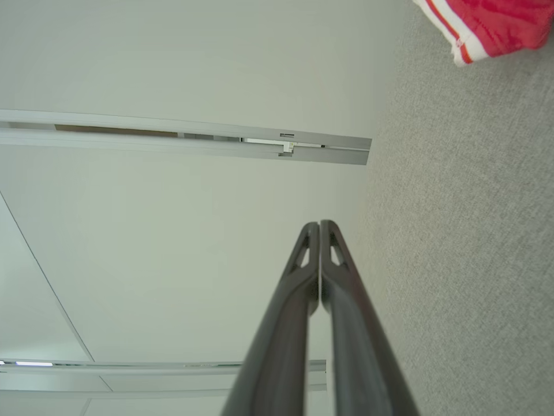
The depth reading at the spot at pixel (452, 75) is 207mm.
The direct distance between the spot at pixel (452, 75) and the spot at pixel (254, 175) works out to 620mm.
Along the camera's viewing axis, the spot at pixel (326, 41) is 609mm out.
